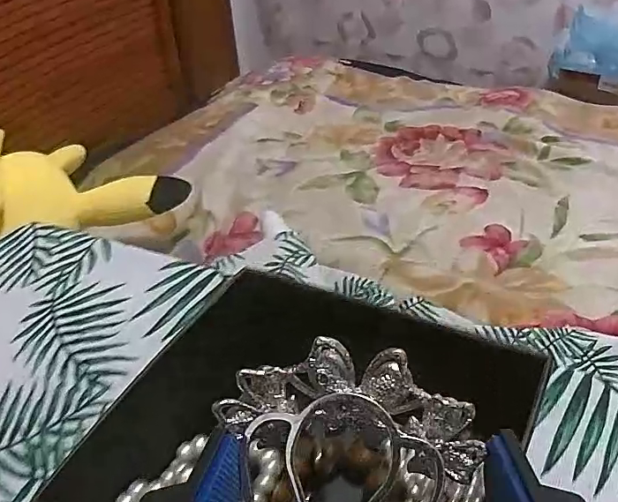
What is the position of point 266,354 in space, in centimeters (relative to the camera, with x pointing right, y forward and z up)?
(-1.8, 22.8, -4.4)

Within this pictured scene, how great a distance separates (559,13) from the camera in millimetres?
1628

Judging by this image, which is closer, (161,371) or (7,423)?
(161,371)

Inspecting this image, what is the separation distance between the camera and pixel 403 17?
1.908 metres

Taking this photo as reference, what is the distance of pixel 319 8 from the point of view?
2.053m

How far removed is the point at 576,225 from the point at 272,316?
72.1 centimetres

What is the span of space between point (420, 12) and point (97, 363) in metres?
1.927

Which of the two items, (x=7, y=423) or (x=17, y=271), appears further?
(x=17, y=271)

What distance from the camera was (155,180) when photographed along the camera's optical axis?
0.752 metres

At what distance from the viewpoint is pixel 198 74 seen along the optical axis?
4.606 feet

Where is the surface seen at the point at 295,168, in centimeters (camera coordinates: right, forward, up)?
(-2.7, 102.5, 15.5)

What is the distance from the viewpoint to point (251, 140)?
43.16 inches

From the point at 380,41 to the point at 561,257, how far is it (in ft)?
5.021

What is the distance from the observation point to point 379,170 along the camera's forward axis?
98.7 centimetres

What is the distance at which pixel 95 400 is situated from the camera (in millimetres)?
253

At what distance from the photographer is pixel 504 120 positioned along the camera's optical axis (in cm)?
110.9

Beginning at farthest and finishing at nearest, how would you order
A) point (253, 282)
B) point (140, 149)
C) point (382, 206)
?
point (140, 149) → point (382, 206) → point (253, 282)

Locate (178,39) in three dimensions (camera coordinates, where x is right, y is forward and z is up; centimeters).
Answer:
(-33.8, 129.2, 54.3)

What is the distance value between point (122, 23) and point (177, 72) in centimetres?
23.2

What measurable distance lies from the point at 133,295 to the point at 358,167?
74.5 centimetres

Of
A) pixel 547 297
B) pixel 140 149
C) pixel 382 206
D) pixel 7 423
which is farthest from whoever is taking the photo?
pixel 140 149

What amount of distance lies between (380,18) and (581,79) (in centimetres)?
80.2

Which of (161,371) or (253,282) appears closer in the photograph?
(161,371)
